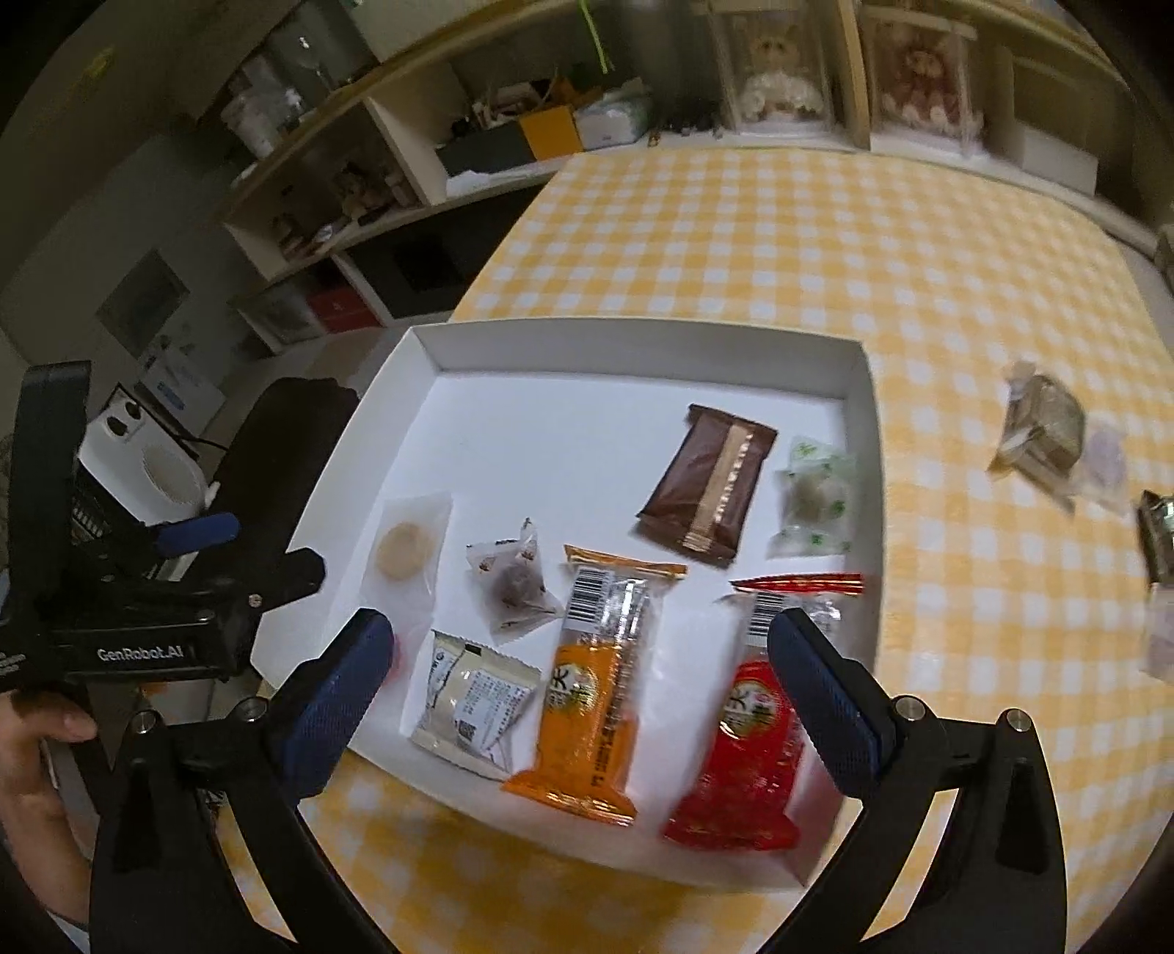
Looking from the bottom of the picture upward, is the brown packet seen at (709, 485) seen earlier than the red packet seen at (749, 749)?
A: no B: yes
A: no
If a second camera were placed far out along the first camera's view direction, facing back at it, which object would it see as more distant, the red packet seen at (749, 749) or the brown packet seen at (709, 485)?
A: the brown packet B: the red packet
B: the red packet
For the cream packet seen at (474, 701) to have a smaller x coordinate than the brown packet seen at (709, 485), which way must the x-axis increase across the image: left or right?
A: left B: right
B: right
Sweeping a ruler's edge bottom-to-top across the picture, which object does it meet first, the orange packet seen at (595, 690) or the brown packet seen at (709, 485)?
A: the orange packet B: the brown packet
A: the orange packet
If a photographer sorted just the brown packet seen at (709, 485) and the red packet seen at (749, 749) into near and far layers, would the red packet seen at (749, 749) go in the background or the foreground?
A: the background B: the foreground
B: the foreground
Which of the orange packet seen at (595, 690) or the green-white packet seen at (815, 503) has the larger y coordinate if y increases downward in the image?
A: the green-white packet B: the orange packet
B: the orange packet
